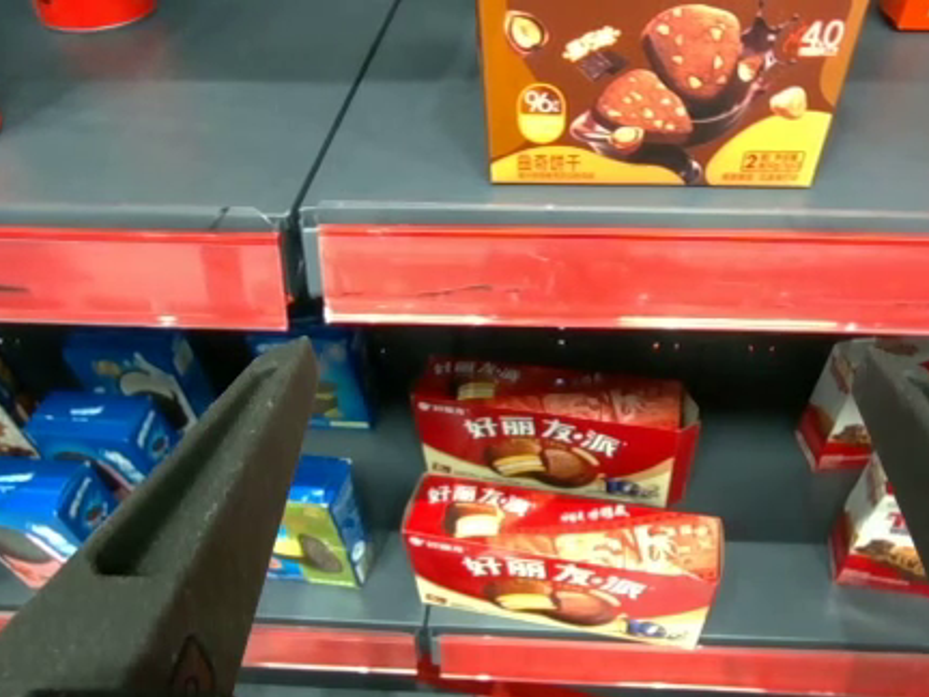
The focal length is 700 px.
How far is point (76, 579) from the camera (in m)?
0.07
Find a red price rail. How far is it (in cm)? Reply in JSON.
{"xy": [760, 280], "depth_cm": 28.2}
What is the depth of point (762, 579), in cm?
57.5
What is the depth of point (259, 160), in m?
0.31
